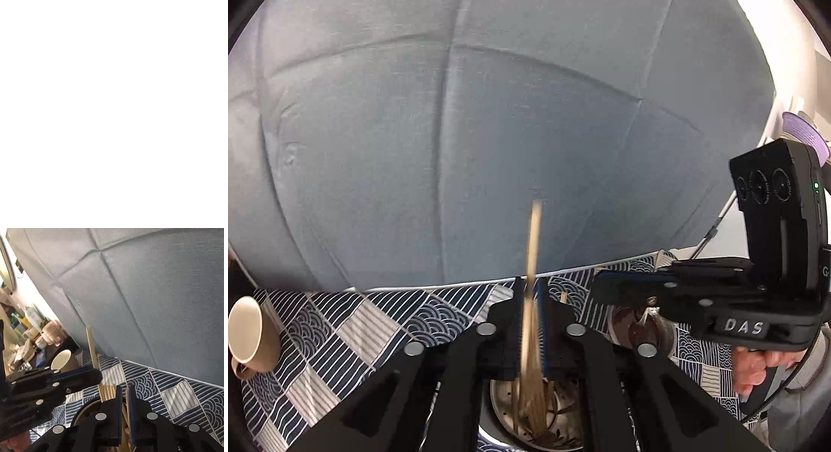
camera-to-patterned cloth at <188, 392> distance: 26 cm
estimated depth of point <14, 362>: 59 cm
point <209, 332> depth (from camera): 17 cm
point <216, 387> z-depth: 23 cm
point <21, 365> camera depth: 56 cm
